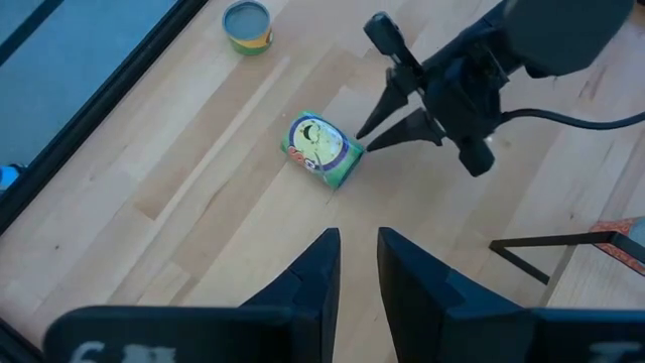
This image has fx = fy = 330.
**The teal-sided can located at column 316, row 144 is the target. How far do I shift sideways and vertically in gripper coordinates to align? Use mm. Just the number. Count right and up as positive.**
[-21, -28]

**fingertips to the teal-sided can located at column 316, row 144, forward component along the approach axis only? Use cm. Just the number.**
27

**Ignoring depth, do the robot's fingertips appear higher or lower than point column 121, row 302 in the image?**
higher

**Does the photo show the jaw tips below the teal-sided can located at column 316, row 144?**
yes

